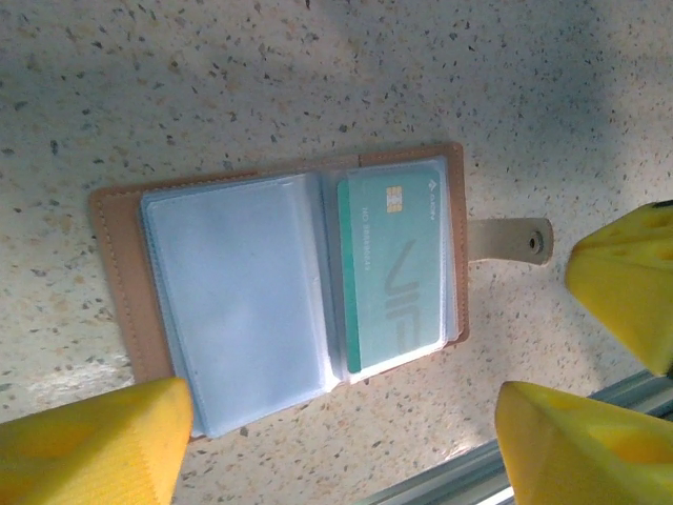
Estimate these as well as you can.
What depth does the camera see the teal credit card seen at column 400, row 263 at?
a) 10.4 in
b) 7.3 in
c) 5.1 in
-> b
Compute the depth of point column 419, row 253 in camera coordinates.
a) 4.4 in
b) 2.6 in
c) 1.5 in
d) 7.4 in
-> d
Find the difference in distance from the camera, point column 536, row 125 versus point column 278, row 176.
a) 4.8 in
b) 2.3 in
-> b
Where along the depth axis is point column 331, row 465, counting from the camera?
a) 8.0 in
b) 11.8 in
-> a
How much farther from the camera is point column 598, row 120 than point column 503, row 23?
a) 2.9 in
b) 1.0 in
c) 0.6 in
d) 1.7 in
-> d
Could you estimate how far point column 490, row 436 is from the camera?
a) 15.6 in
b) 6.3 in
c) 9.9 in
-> c
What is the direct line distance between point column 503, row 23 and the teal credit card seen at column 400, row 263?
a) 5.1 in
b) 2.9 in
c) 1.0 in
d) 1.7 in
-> a
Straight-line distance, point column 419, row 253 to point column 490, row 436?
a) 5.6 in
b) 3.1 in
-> a
